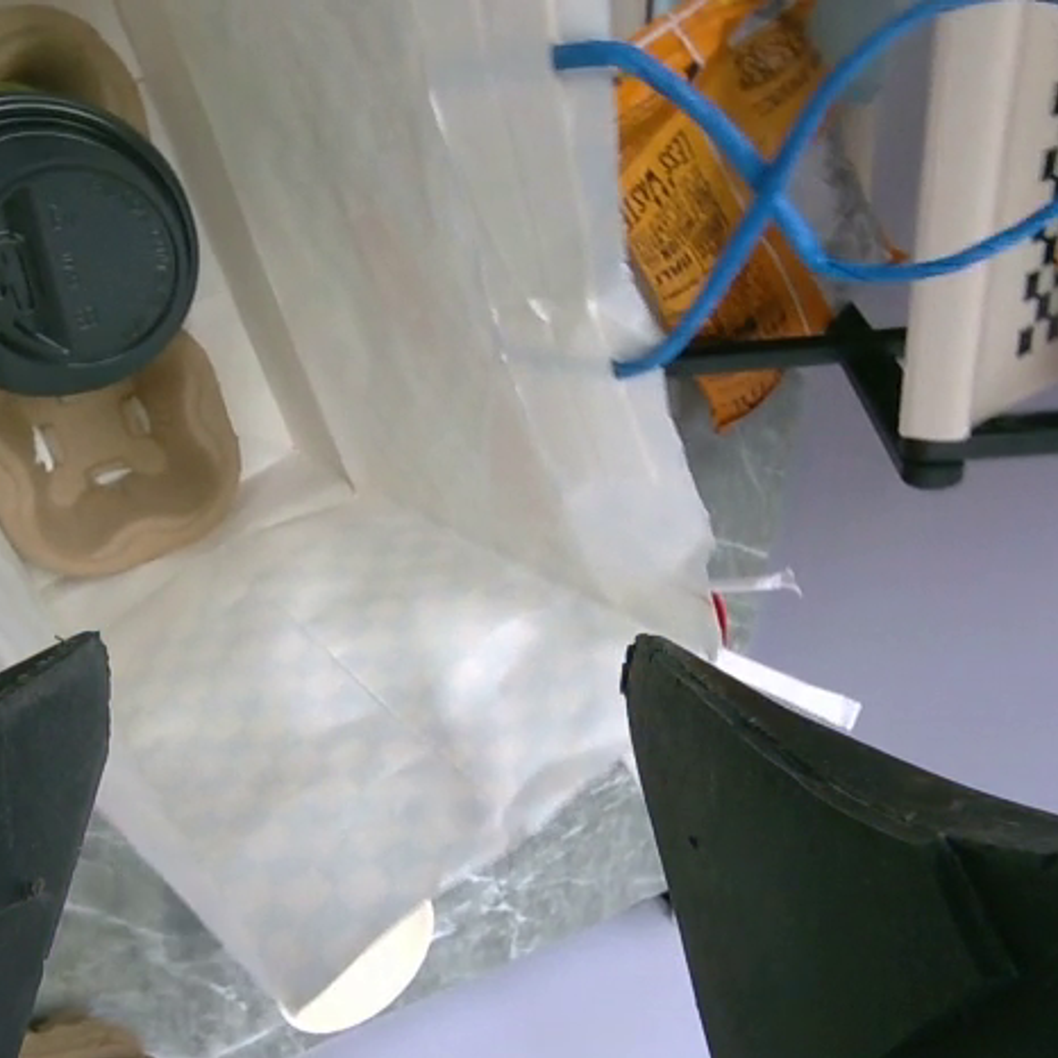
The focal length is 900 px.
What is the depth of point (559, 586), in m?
0.305
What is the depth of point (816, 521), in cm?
69.8
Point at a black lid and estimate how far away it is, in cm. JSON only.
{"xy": [35, 225], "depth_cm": 25.1}
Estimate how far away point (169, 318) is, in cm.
28.3
